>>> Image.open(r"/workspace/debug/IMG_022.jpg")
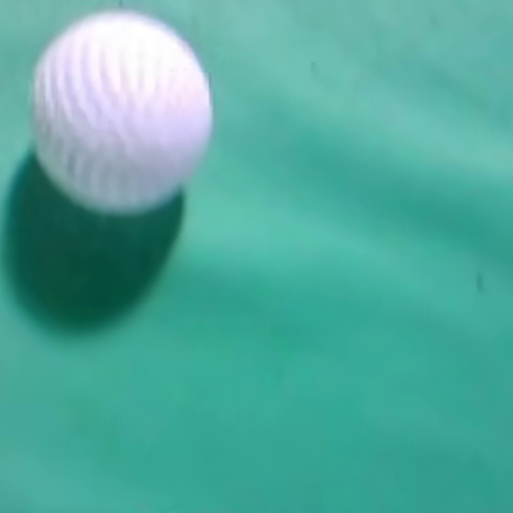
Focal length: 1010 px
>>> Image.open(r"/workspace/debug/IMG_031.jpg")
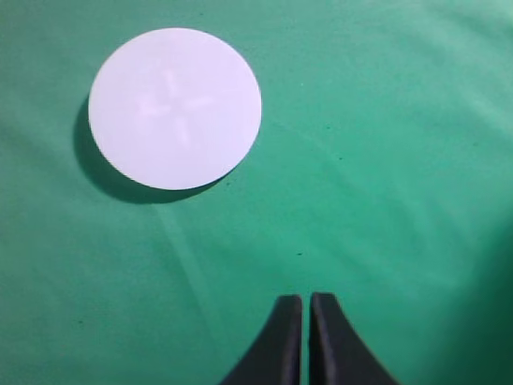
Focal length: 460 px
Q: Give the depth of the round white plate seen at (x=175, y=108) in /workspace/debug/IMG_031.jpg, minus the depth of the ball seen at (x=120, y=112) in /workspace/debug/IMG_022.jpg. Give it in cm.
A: 11.8 cm
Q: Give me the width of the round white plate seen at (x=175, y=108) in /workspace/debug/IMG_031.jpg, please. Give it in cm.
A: ~12.0 cm
